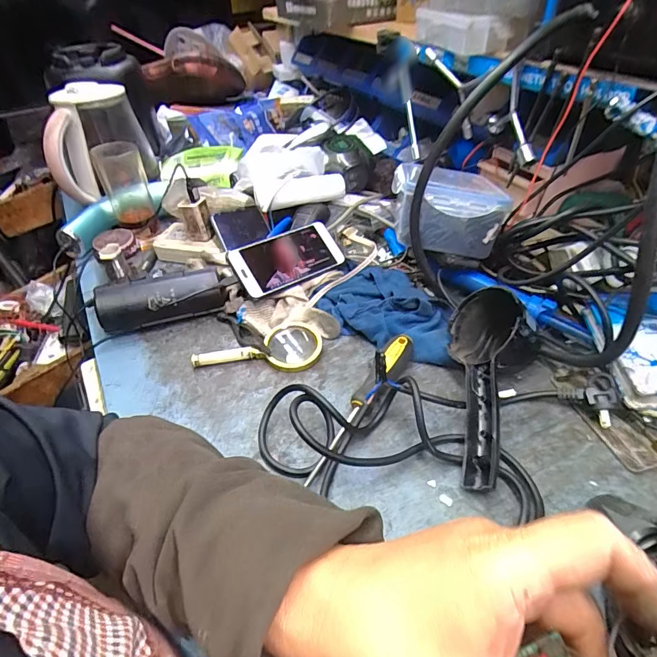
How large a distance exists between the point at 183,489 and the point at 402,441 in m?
0.235

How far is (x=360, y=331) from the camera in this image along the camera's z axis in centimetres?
51.6

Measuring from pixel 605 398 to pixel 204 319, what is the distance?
46.5cm

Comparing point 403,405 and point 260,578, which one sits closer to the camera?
point 260,578

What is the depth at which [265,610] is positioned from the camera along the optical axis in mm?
181

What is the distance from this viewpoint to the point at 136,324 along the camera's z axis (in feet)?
1.769

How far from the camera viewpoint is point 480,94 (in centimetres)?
41.9

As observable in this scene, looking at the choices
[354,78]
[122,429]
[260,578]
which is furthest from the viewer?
[354,78]

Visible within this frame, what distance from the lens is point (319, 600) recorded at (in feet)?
0.601

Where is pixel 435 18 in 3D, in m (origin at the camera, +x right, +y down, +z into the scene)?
(0.132, -0.382, 0.525)

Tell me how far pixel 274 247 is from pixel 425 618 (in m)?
0.489

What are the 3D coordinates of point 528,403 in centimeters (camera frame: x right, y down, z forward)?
(21.0, 7.9, 44.7)

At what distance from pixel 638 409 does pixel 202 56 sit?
912mm

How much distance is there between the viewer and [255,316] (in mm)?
552

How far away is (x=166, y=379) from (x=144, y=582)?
281 millimetres

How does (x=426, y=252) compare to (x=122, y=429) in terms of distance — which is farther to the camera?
(x=426, y=252)

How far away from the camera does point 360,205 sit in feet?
2.207

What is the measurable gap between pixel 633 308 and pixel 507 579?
0.868ft

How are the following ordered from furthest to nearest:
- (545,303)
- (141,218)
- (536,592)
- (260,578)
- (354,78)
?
(354,78) > (141,218) > (545,303) > (260,578) > (536,592)

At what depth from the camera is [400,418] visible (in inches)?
17.27

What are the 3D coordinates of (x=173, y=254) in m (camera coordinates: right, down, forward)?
(-0.238, -0.113, 0.653)

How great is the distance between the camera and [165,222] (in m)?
0.745

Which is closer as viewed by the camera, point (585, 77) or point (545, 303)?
point (585, 77)
